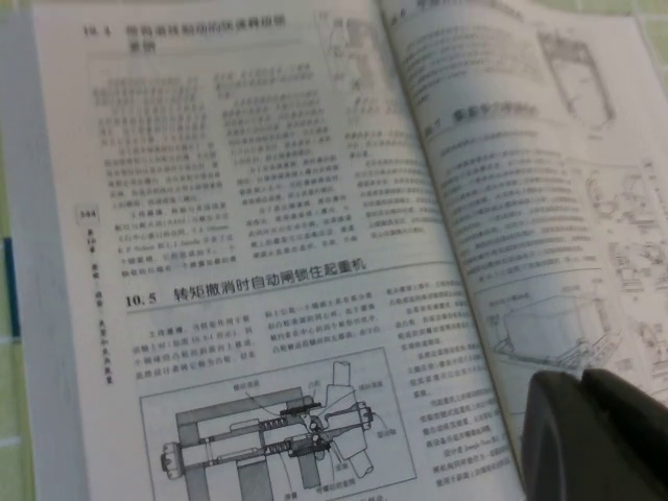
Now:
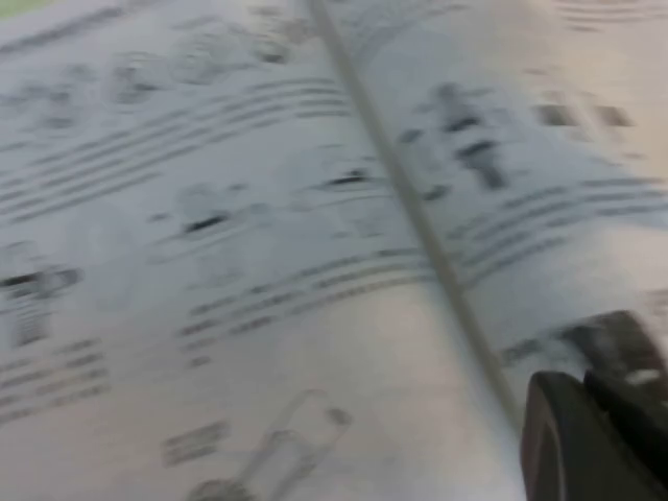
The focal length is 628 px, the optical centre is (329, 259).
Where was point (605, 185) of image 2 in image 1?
[573, 219]
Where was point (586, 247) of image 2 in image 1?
[559, 259]
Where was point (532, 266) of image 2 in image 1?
[529, 266]
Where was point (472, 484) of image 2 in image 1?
[474, 393]
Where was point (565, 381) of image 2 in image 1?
on the gripper
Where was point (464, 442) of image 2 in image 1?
[471, 367]
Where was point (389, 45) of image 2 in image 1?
[438, 77]
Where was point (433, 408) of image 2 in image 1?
[454, 345]
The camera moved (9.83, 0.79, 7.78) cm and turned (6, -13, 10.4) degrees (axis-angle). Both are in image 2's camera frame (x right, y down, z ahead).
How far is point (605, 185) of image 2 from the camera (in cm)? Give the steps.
In image 1: (573, 219)
Lens distortion: small
Without the rotation = (573, 219) rotated by (-6, 13, -10.4) degrees = (747, 221)
Disparity in x = 747 - 605 = 142 px
Pixels from centre = 747 - 329 = 418 px
Depth = (focal length * move right - pixels from centre * move ahead) / disparity = (628 * 9.83 - 418 * 7.78) / 142 = (6173.24 - 3252.04) / 142 = 2921.2 / 142 = 20.6 cm
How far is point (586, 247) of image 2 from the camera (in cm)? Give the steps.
In image 1: (559, 259)
Lens distortion: small
Without the rotation = (559, 259) rotated by (-6, 13, -10.4) degrees = (741, 268)
Disparity in x = 741 - 586 = 155 px
Pixels from centre = 741 - 329 = 412 px
Depth = (focal length * move right - pixels from centre * move ahead) / disparity = (628 * 9.83 - 412 * 7.78) / 155 = (6173.24 - 3205.36) / 155 = 2967.88 / 155 = 19.1 cm
